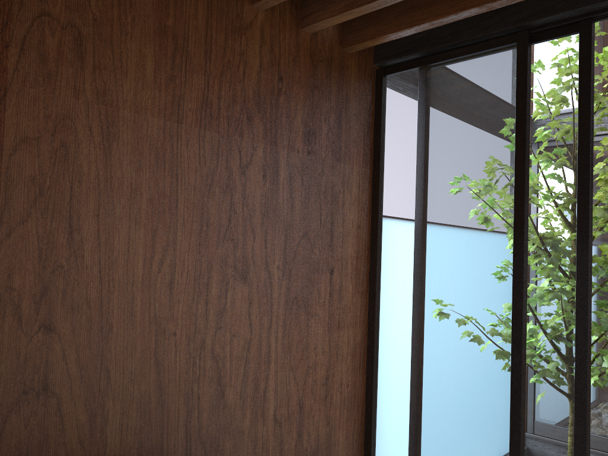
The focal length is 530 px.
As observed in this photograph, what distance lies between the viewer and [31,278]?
148cm

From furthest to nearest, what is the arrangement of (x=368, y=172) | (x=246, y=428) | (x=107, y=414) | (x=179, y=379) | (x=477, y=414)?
(x=368, y=172)
(x=477, y=414)
(x=246, y=428)
(x=179, y=379)
(x=107, y=414)

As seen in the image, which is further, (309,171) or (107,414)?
(309,171)

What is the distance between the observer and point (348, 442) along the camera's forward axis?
2.51 metres

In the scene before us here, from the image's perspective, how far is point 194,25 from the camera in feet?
6.19

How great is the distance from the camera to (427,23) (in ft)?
7.16

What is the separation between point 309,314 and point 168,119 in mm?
1027

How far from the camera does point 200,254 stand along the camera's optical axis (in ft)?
6.23

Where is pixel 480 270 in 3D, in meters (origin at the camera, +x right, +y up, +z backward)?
(0.72, -0.17, -2.25)

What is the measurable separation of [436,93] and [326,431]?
1635 mm

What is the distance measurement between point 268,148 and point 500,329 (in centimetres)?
121

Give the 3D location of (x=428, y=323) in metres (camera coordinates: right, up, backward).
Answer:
(0.53, -0.42, -2.41)

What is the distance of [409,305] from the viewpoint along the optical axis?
8.15ft

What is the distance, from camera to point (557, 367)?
2.06 meters

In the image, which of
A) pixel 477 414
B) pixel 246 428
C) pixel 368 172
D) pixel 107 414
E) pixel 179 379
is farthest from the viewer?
pixel 368 172

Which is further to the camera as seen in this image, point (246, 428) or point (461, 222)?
point (461, 222)

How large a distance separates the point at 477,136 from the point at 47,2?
5.57ft

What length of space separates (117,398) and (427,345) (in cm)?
136

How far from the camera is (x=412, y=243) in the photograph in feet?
8.18

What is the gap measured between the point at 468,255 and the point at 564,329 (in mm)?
478

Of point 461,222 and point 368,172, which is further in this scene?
point 368,172

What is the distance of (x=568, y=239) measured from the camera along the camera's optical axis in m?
2.06

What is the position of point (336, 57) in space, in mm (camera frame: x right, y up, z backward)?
(114, 812, -2461)
